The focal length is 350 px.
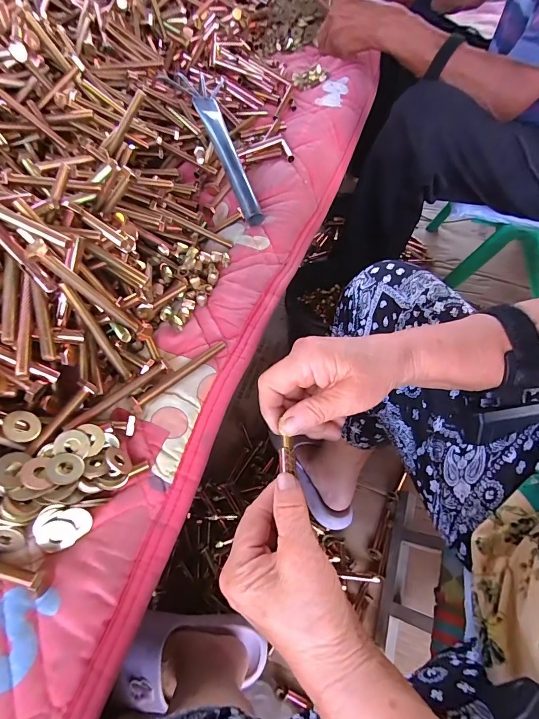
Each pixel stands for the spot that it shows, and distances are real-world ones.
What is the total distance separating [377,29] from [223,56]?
0.823 ft

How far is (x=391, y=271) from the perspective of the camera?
1.401 feet

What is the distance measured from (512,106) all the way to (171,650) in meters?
0.926

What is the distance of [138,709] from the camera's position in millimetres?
424

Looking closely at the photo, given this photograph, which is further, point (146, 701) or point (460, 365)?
point (146, 701)

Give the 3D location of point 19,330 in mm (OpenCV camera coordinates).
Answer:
(-184, -22, 252)

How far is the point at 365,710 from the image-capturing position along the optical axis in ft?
0.555

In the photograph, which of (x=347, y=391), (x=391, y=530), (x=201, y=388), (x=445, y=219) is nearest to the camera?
(x=347, y=391)

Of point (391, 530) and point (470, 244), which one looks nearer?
point (391, 530)

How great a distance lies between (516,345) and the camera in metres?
0.269

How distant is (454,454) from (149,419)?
1.005 ft

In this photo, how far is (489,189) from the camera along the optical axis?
0.647 m

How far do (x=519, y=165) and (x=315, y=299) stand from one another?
0.436 meters

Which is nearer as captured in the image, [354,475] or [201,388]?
[201,388]

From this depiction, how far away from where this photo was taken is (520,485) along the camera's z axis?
1.086 feet

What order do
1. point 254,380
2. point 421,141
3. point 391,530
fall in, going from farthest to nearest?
point 254,380 > point 391,530 > point 421,141

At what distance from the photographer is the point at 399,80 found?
0.746 m

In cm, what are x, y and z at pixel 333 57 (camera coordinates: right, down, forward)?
(12.0, -57.8, 69.0)

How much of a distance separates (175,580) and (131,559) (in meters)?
0.417

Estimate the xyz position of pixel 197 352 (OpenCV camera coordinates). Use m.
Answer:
(-0.072, -0.007, 0.348)

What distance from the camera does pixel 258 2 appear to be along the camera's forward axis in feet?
2.603

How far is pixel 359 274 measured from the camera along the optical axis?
1.501ft

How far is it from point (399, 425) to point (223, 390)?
22.9 cm
